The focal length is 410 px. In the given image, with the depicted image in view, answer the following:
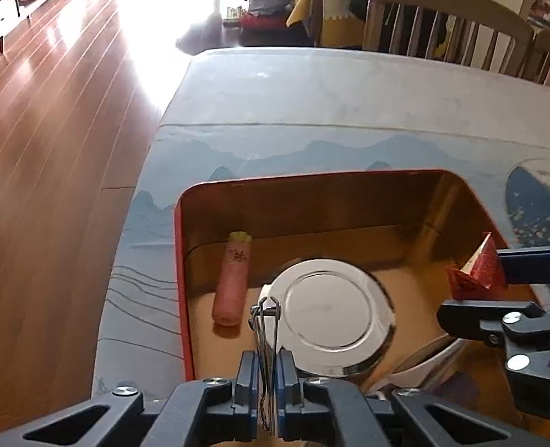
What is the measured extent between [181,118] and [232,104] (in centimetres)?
5.3

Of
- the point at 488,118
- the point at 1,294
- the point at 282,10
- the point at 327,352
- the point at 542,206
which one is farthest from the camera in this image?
the point at 282,10

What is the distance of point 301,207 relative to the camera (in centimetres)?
25.5

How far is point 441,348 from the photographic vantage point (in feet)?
0.69

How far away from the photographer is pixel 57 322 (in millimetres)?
1003

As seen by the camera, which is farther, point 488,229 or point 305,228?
point 305,228

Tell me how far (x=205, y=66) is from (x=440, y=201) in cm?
31.3

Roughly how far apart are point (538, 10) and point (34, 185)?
3.66 m

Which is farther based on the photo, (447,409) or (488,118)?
(488,118)

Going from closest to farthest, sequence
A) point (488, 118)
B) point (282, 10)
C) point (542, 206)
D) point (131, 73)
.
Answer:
point (542, 206) → point (488, 118) → point (131, 73) → point (282, 10)

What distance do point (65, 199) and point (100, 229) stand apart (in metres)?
0.22

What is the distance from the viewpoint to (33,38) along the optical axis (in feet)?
7.89

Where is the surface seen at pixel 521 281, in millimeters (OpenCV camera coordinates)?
(124, 26, 179)

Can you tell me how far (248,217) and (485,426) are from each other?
194 mm

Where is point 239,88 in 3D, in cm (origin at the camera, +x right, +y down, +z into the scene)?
(-3.7, -14.3, 41.8)

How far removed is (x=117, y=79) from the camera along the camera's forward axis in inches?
76.05

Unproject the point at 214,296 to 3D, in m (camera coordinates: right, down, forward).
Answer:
(-0.036, 0.044, 0.244)

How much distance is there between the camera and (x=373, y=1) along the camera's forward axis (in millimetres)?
857

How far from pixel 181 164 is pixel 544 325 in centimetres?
28.5

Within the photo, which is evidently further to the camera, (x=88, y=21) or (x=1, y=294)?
(x=88, y=21)

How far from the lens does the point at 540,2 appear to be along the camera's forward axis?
2.51 meters

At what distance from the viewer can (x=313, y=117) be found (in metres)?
0.39

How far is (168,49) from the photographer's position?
220.9cm
